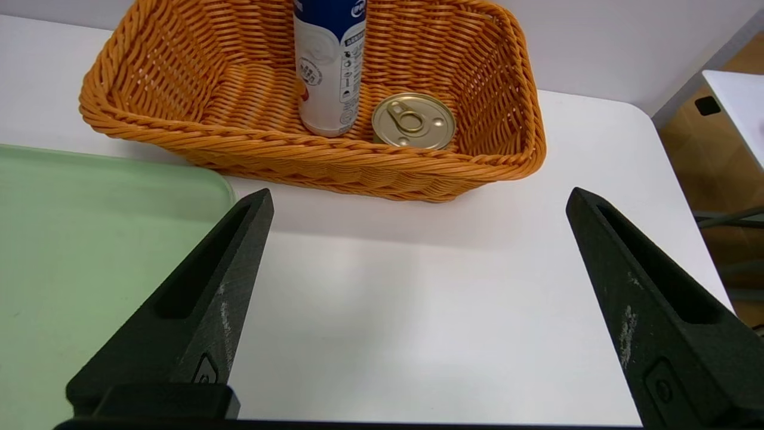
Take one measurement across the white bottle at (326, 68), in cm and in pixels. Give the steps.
Real size ≈ 4.8 cm
Edge pixels: (296, 68), (362, 68)
Size in the image = 362 − 296 = 66 px
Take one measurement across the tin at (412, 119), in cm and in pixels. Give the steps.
Real size ≈ 6.8 cm
Edge pixels: (371, 116), (456, 124)
Size in the image = √((456 − 371)² + (124 − 116)²) = 85 px
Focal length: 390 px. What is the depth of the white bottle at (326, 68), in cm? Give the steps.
Distance from the camera = focal length × real size ÷ size in the image = 390 × 4.8 ÷ 66 = 28.4 cm
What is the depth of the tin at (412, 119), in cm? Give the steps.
Distance from the camera = focal length × real size ÷ size in the image = 390 × 6.8 ÷ 85 = 31.2 cm
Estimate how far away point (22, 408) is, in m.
0.22
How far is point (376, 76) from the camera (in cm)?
38.3
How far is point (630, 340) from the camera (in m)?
0.09
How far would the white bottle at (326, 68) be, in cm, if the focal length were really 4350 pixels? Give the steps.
Distance from the camera = focal length × real size ÷ size in the image = 4350 × 4.8 ÷ 66 = 316.4 cm
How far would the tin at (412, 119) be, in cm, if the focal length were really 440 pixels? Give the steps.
Distance from the camera = focal length × real size ÷ size in the image = 440 × 6.8 ÷ 85 = 35.2 cm
